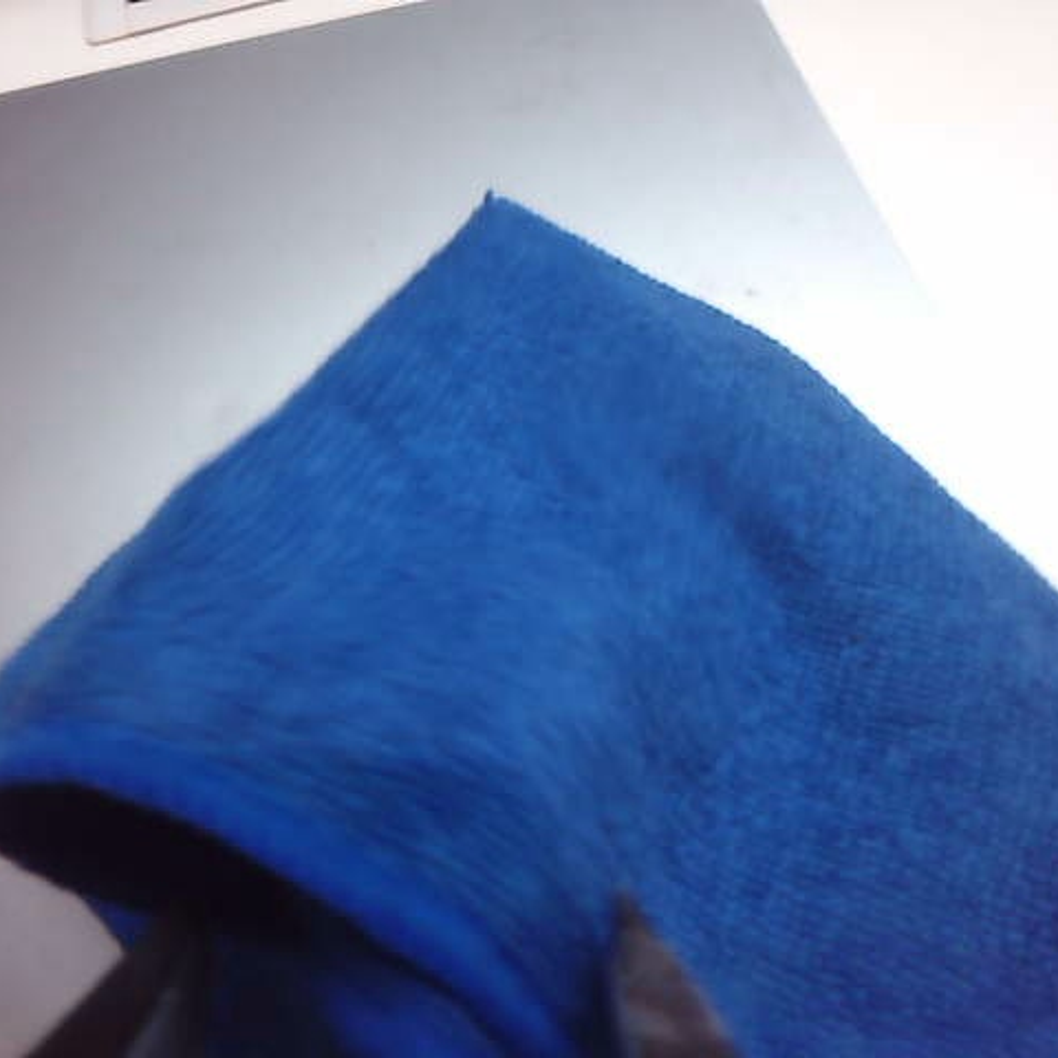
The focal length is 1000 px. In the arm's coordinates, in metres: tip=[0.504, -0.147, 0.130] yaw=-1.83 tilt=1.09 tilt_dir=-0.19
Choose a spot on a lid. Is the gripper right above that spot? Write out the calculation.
Lid: at (115, 331)
Spot straight below the gripper: (431, 958)
Error right in the image: about -0.086 m
Error up in the image: about 0.137 m
Image right, in the arm's axes = (cos(yaw), sin(yaw)) = (cos(-1.83), sin(-1.83)) = (-0.256, -0.967)
Image up, in the arm's axes = (-sin(yaw), cos(yaw)) = (0.967, -0.256)
Move = error right * image right + error up * image up = -0.086 * (-0.256, -0.967) + 0.137 * (0.967, -0.256) = (0.154, 0.048) m
Goal = tip + move = (0.504, -0.147) + (0.154, 0.048) = (0.658, -0.099) m
Length of the move = sqrt(0.154^2 + 0.048^2) = 0.161 m
Lined up (within 0.02 m)? 0.161 >= 0.02, so no
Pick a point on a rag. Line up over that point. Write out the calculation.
Rag: at (664, 664)
Spot straight below the gripper: (431, 958)
Error right in the image: about 0.029 m
Error up in the image: about 0.047 m
Image right, in the arm's axes = (cos(yaw), sin(yaw)) = (cos(-1.83), sin(-1.83)) = (-0.256, -0.967)
Image up, in the arm's axes = (-sin(yaw), cos(yaw)) = (0.967, -0.256)
Move = error right * image right + error up * image up = 0.029 * (-0.256, -0.967) + 0.047 * (0.967, -0.256) = (0.038, -0.040) m
Goal = tip + move = (0.504, -0.147) + (0.038, -0.040) = (0.542, -0.187) m
Length of the move = sqrt(0.038^2 + (-0.040)^2) = 0.055 m
Already lined up (within 0.02 m)? 0.055 >= 0.02, so no
